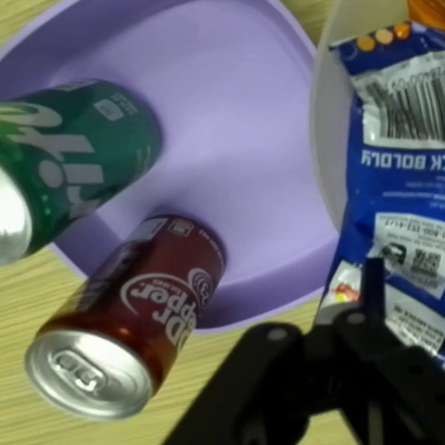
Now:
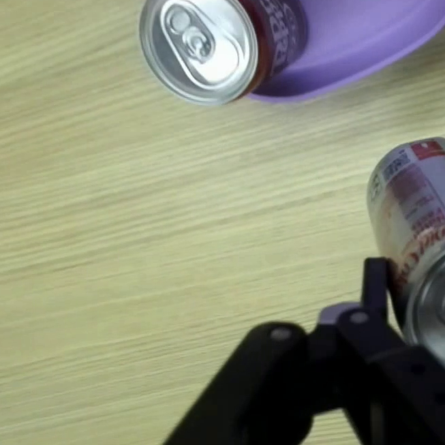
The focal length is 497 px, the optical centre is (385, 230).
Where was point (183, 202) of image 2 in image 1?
hidden
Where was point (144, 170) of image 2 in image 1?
hidden
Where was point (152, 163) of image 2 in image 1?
hidden
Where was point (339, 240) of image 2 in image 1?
hidden
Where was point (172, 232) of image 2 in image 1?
hidden
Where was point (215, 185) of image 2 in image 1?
hidden
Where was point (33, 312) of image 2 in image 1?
out of view
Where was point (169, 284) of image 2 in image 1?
out of view
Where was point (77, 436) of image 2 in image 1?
out of view
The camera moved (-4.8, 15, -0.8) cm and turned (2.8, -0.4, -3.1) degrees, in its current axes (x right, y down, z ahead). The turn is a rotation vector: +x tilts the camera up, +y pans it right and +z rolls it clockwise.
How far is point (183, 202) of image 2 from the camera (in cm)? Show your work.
Same point in image 1: hidden, so can't triangulate
Depth by eye ~ 37.3 cm
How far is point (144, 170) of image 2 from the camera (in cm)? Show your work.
Same point in image 1: hidden, so can't triangulate
Depth by eye ~ 36.3 cm
